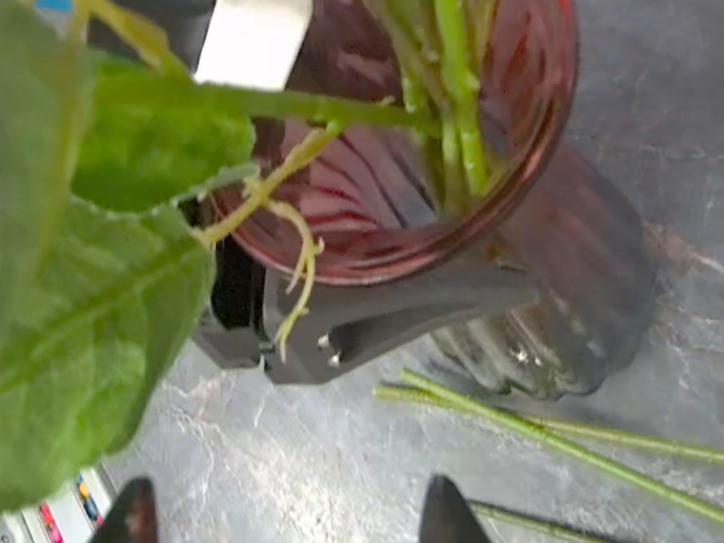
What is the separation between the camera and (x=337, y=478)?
0.389 metres

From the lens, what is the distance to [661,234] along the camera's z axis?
0.345m

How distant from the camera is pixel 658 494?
329mm

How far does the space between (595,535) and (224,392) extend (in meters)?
0.200

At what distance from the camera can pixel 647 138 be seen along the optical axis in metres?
0.354

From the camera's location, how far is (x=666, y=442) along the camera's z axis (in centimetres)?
32.8

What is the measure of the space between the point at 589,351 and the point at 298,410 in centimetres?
16.9

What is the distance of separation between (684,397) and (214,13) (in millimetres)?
269

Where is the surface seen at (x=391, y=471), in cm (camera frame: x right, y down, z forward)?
(1.2, 8.6, 37.7)

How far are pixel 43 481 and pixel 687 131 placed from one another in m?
0.328

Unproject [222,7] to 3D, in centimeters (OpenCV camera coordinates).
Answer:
(-2.8, -5.0, 13.7)

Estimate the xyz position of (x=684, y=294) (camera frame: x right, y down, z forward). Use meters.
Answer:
(0.137, 0.005, 0.338)

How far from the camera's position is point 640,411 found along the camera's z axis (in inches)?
13.26

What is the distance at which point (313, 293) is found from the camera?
191 millimetres

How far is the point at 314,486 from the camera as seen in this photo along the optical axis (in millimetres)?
394

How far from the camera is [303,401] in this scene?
1.326 feet
